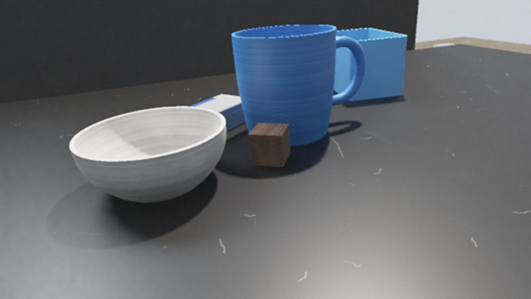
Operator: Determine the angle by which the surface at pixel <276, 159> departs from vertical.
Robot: 0°
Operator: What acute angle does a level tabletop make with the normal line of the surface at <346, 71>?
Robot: 0°
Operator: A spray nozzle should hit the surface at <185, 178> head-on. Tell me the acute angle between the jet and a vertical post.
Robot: 63°
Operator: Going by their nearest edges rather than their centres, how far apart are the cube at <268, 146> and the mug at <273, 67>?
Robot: 0.4 in
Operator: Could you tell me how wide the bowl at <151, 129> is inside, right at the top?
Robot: 4.0 in
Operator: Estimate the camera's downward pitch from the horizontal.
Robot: 23°
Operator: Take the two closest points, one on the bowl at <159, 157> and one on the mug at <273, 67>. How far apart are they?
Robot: 1.5 in
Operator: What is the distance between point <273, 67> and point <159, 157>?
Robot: 4.9 in
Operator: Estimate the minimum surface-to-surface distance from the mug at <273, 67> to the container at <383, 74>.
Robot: 2.1 in
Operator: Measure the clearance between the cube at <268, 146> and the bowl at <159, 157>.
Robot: 0.7 in
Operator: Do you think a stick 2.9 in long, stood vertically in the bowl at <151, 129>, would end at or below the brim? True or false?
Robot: false
